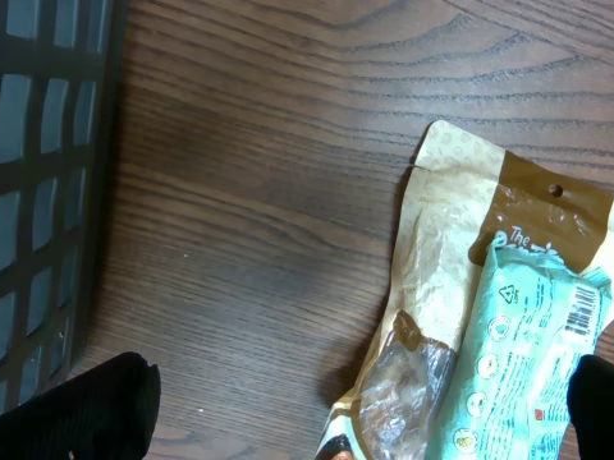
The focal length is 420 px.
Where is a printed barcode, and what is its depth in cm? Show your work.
Location: (585, 299)
Opposite edges: (577, 334), (588, 291)
Apparent size = √((588 - 577)² + (334 - 291)²) = 44 px
Physical size ≈ 2.3 cm
Depth = focal length · physical size / apparent size = 420 · 2.3 / 44 = 22.0 cm
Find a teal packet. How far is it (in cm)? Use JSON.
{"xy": [543, 306], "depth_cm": 20.6}
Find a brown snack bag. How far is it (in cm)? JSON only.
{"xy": [480, 192], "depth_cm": 21.4}
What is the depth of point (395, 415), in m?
0.220
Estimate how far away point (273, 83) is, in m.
0.213
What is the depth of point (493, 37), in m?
0.210
